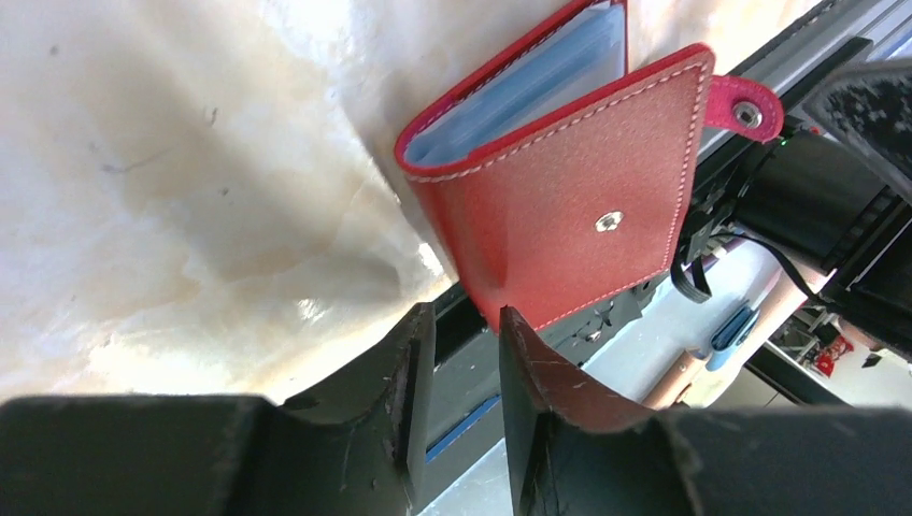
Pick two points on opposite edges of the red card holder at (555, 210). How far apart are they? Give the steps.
Physical size ≈ 8.0 cm
Edge pixels: (450, 258), (712, 67)
Apparent size = sqrt((712 - 450)^2 + (258 - 67)^2) = 324 px
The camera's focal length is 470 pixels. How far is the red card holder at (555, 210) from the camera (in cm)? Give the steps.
Depth = focal length * physical size / apparent size = 470 * 8.0 / 324 = 11.6 cm
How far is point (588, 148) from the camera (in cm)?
11.2
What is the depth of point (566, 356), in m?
0.266
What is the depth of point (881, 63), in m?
0.114
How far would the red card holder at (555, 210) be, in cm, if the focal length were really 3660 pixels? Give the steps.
Depth = focal length * physical size / apparent size = 3660 * 8.0 / 324 = 90.4 cm
